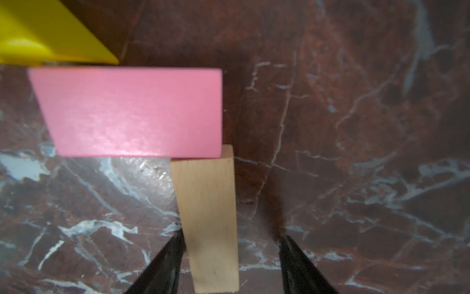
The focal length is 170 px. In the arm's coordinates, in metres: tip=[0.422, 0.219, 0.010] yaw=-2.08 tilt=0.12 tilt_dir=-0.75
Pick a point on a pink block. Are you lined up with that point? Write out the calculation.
Pink block: pixel (115, 111)
Going straight down, the gripper lands at: (231, 241)
Error right in the picture ≈ -0.040 m
Error up in the picture ≈ 0.072 m
Picture right, in the arm's axes = (cos(yaw), sin(yaw)) = (cos(-2.08), sin(-2.08)) = (-0.487, -0.873)
Picture up, in the arm's axes = (-sin(yaw), cos(yaw)) = (0.873, -0.487)
Move = error right × picture right + error up × picture up = -0.040 × (-0.487, -0.873) + 0.072 × (0.873, -0.487) = (0.082, 0.000) m
Goal = tip + move = (0.422, 0.219) + (0.082, 0.000) = (0.504, 0.219) m
Length of the move = √(0.082² + 0.000²) = 0.082 m
Lined up (within 0.02 m)? 0.082 ≥ 0.02, so no
